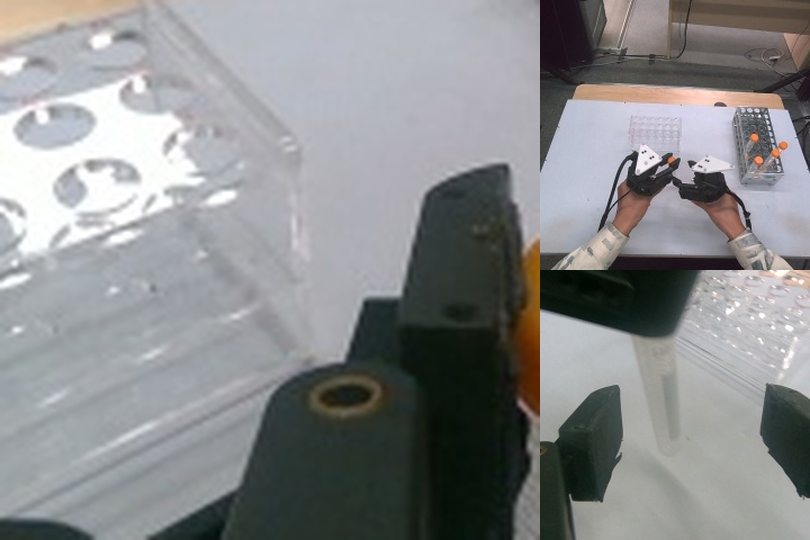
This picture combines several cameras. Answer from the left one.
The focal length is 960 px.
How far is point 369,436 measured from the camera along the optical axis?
0.222 ft

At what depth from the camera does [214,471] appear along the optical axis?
0.812 ft

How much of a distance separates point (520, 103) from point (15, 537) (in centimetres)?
30.9

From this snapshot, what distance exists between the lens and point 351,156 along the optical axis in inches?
13.07

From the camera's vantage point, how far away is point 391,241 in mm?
301

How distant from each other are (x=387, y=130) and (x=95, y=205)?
15.3 cm

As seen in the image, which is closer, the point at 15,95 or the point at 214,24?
the point at 15,95

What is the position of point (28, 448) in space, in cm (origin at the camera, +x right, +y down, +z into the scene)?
(-5.4, 4.2, 24.7)

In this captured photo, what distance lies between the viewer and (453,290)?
3.13 inches

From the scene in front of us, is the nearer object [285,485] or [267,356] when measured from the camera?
[285,485]

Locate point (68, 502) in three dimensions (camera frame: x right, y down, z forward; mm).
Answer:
(-45, 54, 246)

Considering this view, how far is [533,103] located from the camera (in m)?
0.347

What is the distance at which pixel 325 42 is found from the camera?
1.259 ft

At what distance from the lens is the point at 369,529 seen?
0.059 metres

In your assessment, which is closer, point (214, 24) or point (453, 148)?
point (453, 148)

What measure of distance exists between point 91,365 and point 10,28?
243mm

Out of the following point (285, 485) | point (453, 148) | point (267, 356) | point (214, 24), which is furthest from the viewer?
point (214, 24)

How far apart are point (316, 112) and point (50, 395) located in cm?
15.6

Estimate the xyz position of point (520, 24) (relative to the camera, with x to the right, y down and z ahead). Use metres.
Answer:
(0.104, -0.103, 0.387)

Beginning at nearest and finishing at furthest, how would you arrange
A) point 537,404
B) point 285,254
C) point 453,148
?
point 537,404 < point 285,254 < point 453,148

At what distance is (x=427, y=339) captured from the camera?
2.97 inches

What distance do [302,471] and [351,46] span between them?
334mm
